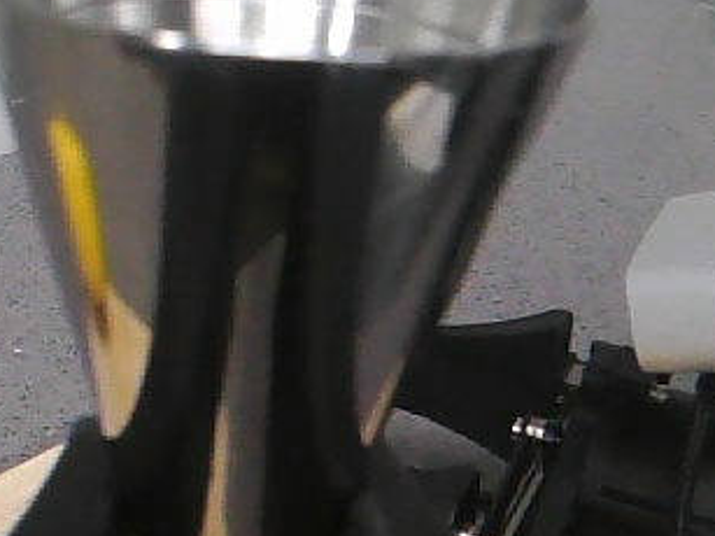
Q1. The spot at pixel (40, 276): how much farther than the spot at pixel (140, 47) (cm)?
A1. 46.1

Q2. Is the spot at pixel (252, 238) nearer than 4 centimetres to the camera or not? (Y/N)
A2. N

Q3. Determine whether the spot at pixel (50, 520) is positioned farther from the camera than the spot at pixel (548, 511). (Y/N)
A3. N

